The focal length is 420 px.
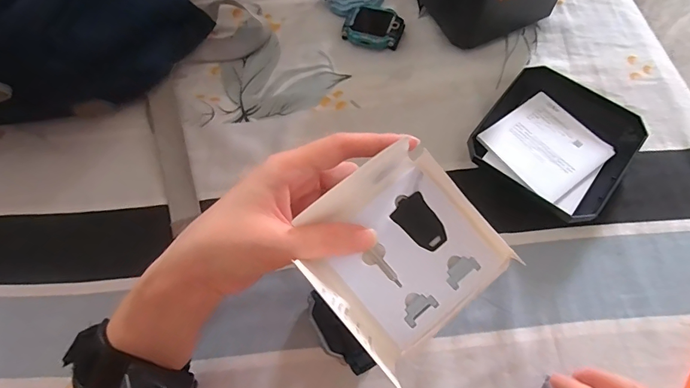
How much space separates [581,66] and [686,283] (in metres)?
0.192

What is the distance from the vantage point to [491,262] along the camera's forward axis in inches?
9.32

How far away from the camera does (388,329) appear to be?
0.764 ft

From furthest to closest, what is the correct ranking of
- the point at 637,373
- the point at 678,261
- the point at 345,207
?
the point at 678,261 > the point at 637,373 > the point at 345,207

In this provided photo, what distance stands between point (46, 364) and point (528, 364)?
1.151ft

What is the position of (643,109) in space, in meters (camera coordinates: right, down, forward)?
(0.248, -0.071, 0.341)

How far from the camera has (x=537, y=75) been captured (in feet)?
1.156

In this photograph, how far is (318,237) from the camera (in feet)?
0.729

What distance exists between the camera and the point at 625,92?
347 mm

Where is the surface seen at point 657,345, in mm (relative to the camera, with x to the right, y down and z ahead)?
(208, 101, 273)

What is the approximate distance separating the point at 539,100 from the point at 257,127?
243mm

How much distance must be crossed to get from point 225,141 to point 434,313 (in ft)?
0.762

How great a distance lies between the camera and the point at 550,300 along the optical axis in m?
0.287

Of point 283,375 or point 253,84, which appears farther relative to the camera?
point 253,84

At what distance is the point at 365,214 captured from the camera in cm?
24.1

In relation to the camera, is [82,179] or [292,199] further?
[82,179]

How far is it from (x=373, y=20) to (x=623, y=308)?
30.8cm

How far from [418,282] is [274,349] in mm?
125

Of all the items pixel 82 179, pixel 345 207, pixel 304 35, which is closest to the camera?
pixel 345 207

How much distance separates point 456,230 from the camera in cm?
24.1

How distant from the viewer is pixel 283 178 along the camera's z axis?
0.229 meters

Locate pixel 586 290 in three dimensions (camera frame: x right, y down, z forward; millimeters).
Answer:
(170, 68, 290)

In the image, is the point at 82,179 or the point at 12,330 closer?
the point at 12,330
